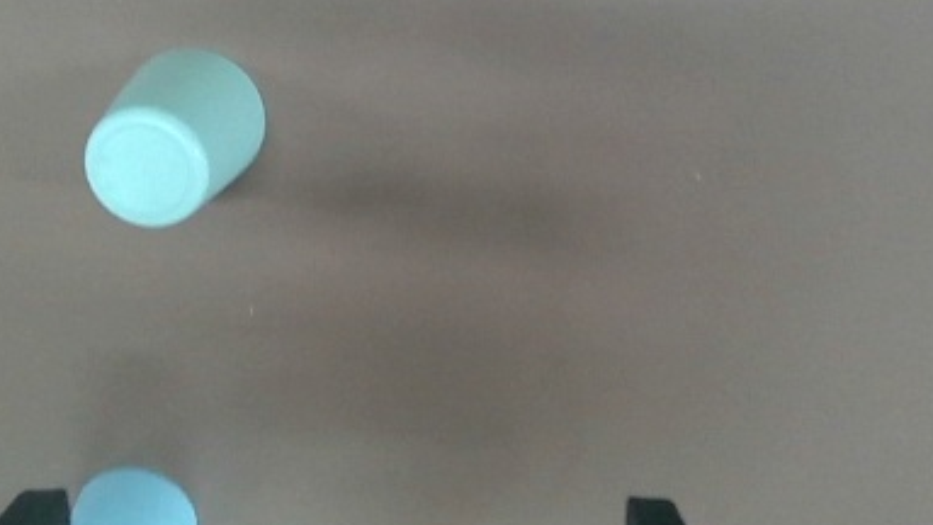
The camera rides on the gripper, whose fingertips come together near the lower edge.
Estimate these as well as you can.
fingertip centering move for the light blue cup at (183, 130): 8.9 cm left and 5.1 cm up.
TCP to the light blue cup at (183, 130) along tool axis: 25.3 cm.
